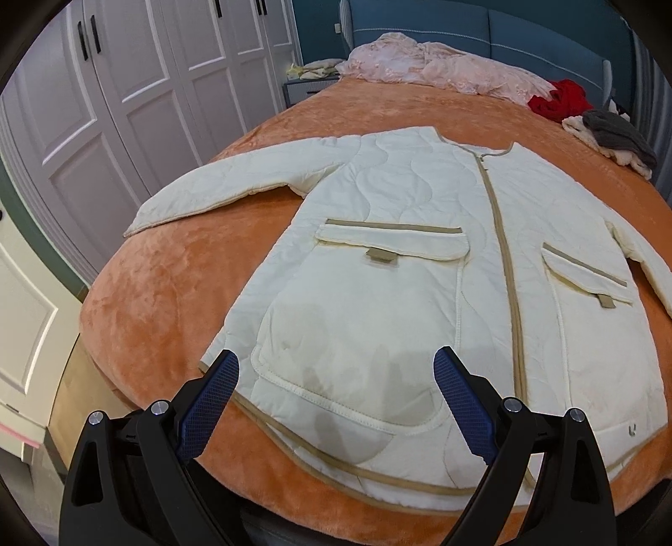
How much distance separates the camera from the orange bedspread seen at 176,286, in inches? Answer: 10.7
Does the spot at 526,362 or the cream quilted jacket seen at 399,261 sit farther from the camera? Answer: cream quilted jacket seen at 399,261
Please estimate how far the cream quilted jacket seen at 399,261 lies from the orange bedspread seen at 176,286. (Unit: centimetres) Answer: 25.6
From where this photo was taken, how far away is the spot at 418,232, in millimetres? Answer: 261
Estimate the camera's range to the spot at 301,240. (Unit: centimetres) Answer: 27.0
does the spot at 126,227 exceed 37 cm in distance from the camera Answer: Yes
